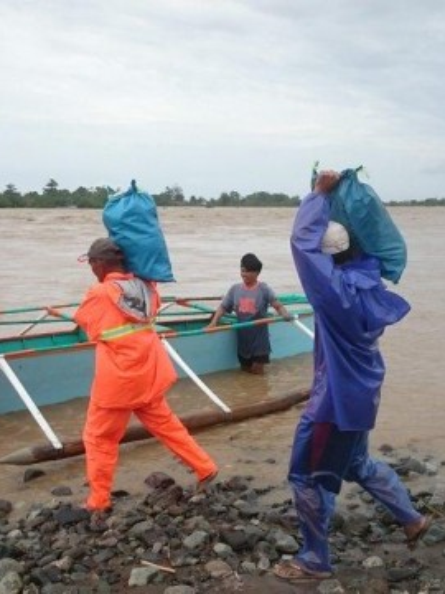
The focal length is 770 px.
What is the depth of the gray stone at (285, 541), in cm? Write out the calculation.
Opposite edges: (268, 534), (298, 549)
Physical size ≈ 18.4 cm
Apparent size = √((298 − 268)² + (549 − 534)²) = 34 px
Depth = focal length × physical size ÷ apparent size = 770 × 18.4 ÷ 34 = 416.7 cm
